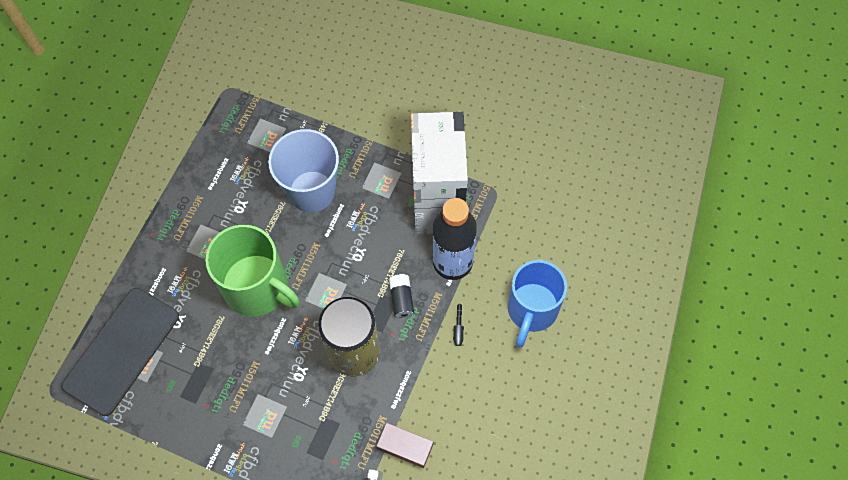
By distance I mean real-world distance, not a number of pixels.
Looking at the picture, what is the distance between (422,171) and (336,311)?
0.19 metres

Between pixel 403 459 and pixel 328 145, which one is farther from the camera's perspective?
pixel 328 145

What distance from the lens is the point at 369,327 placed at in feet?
3.73

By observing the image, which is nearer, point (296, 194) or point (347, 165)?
point (296, 194)

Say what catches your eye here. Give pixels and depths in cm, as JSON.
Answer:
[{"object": "block", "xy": [405, 445], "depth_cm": 118.6}, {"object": "battery", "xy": [401, 296], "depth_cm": 125.2}]

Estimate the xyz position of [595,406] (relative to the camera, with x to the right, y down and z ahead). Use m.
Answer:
(0.213, 0.207, 1.223)

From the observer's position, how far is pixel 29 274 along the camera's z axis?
2.08 meters

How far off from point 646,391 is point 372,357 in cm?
34.5

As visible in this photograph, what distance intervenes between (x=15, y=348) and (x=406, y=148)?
109.7cm

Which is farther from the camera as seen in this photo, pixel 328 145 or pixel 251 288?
pixel 328 145

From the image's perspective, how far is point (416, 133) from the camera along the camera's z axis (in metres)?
1.19

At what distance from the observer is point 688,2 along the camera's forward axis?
7.620 ft

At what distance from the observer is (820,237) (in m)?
2.09

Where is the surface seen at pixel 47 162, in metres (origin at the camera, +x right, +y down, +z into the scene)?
(-0.831, -0.171, 2.176)

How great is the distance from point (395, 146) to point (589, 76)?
0.30m

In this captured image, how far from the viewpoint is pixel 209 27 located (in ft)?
4.73

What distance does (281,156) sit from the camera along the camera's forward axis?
128.2 cm

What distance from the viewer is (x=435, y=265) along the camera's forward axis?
1.28 m
